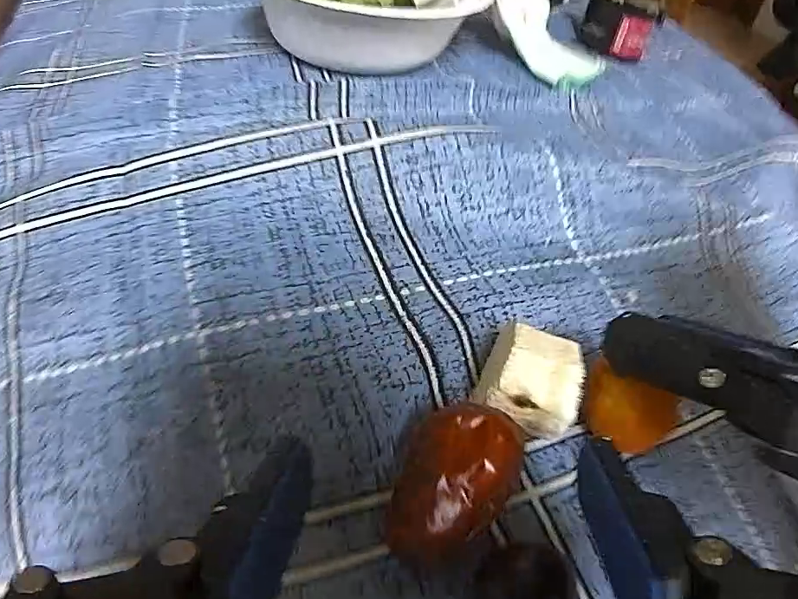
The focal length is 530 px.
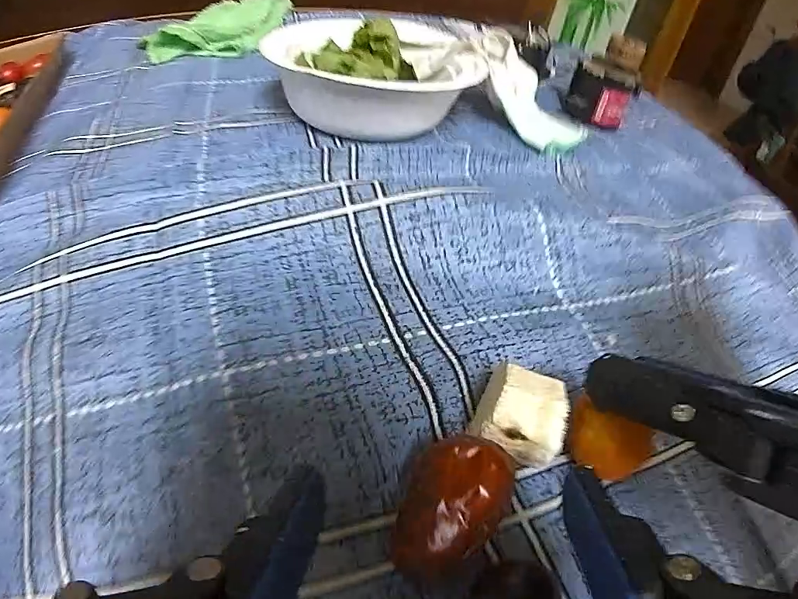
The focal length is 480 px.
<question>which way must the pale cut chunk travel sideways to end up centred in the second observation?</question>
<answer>left</answer>
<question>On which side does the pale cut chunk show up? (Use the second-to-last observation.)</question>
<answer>right</answer>
